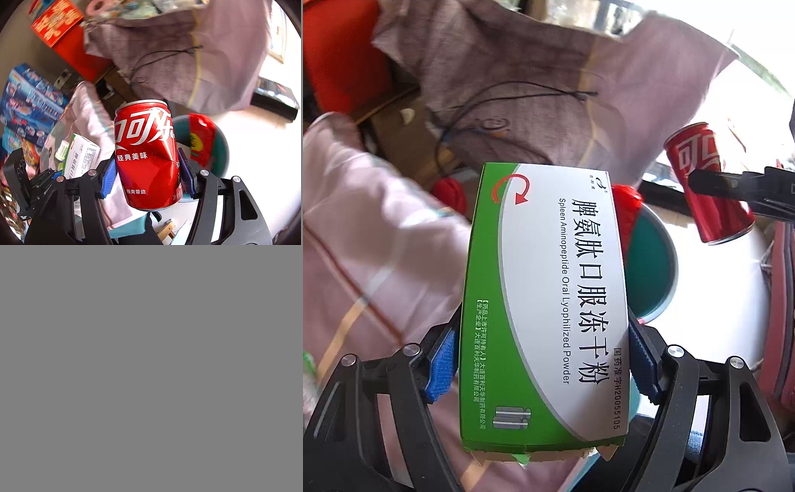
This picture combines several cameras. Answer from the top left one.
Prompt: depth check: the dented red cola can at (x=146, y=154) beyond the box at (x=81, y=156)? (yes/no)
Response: No.

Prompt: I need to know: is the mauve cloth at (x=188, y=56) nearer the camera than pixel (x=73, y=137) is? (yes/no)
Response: No.

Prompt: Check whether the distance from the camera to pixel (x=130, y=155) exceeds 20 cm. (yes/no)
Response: No.

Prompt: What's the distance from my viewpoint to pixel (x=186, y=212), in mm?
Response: 490 mm.

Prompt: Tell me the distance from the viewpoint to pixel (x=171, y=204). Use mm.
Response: 77 mm.

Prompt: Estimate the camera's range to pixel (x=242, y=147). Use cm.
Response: 51.6 cm.

